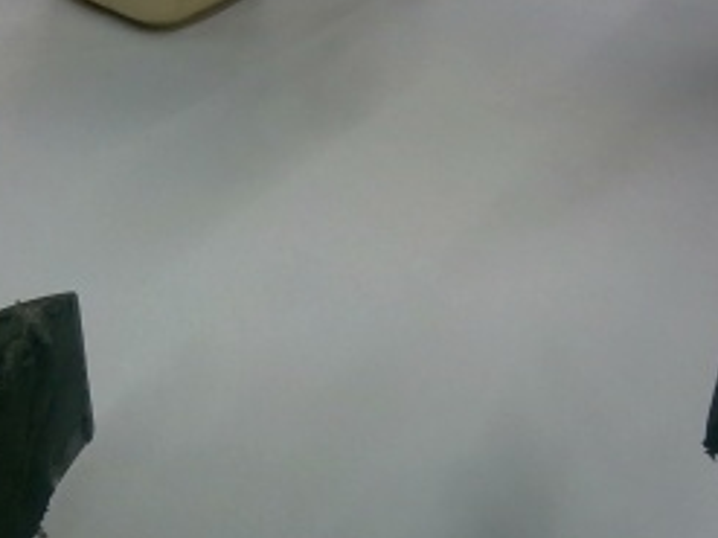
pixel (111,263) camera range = 19.6cm
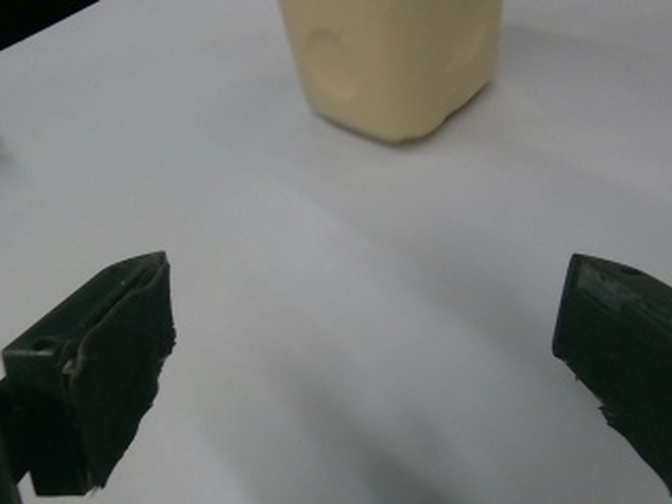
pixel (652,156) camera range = 19.1cm
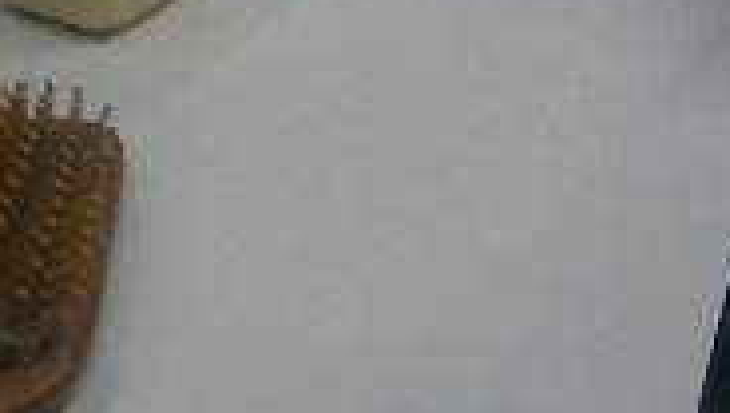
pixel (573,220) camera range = 29.3cm
